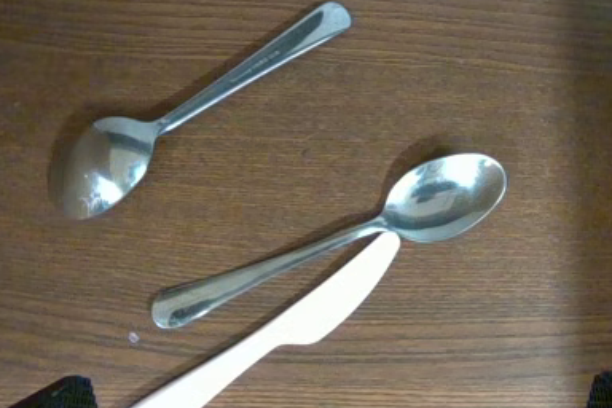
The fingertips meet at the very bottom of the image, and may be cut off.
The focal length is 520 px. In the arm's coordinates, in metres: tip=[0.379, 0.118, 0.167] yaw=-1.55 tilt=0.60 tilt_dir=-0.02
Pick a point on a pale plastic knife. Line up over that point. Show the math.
Pale plastic knife: at (303, 324)
Spot straight below the gripper: (333, 331)
Error right in the image: about -0.016 m
Error up in the image: about 0.003 m
Image right, in the arm's axes = (cos(yaw), sin(yaw)) = (cos(-1.55), sin(-1.55)) = (0.021, -1.000)
Image up, in the arm's axes = (-sin(yaw), cos(yaw)) = (1.000, 0.021)
Move = error right * image right + error up * image up = -0.016 * (0.021, -1.000) + 0.003 * (1.000, 0.021) = (0.003, 0.016) m
New position = tip + move = (0.379, 0.118) + (0.003, 0.016) = (0.382, 0.134) m
Length of the move = sqrt(0.003^2 + 0.016^2) = 0.016 m
Lined up before the move (within 0.02 m)? 0.016 < 0.02, so yes
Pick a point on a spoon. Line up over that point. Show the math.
Spoon: at (445, 195)
Spot straight below the gripper: (333, 331)
Error right in the image: about 0.060 m
Error up in the image: about 0.073 m
Image right, in the arm's axes = (cos(yaw), sin(yaw)) = (cos(-1.55), sin(-1.55)) = (0.021, -1.000)
Image up, in the arm's axes = (-sin(yaw), cos(yaw)) = (1.000, 0.021)
Move = error right * image right + error up * image up = 0.060 * (0.021, -1.000) + 0.073 * (1.000, 0.021) = (0.074, -0.058) m
New position = tip + move = (0.379, 0.118) + (0.074, -0.058) = (0.453, 0.060) m
Length of the move = sqrt(0.074^2 + (-0.058)^2) = 0.094 m
Lined up before the move (within 0.02 m)? 0.094 >= 0.02, so no
